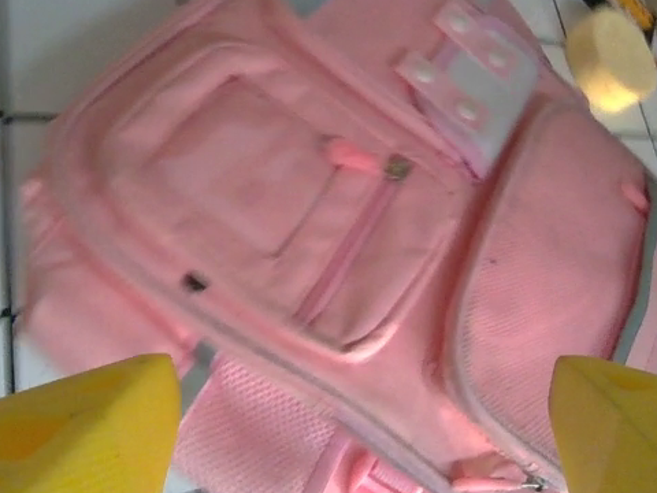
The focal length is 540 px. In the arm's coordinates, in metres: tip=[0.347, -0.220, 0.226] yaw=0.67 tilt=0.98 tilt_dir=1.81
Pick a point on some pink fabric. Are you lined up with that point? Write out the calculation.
Pink fabric: pixel (252, 192)
Spot straight below the gripper: (125, 398)
Error right in the image ≈ 0.028 m
Error up in the image ≈ 0.088 m
Image right, in the arm's axes = (cos(yaw), sin(yaw)) = (cos(0.67), sin(0.67)) = (0.784, 0.621)
Image up, in the arm's axes = (-sin(yaw), cos(yaw)) = (-0.621, 0.784)
Move = error right * image right + error up * image up = 0.028 * (0.784, 0.621) + 0.088 * (-0.621, 0.784) = (-0.033, 0.086) m
New position = tip + move = (0.347, -0.220) + (-0.033, 0.086) = (0.314, -0.134) m
Length of the move = sqrt((-0.033)^2 + 0.086^2) = 0.092 m
Lined up (within 0.02 m)? 0.092 >= 0.02, so no
